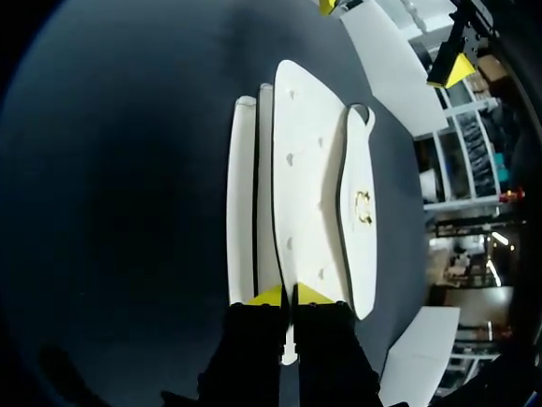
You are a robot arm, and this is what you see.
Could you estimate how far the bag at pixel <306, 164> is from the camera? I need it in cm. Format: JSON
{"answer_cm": 12.3}
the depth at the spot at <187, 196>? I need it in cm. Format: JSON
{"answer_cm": 13.0}
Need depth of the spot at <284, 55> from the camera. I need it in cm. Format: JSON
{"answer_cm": 20.8}
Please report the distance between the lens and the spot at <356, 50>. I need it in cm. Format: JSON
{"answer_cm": 37.7}
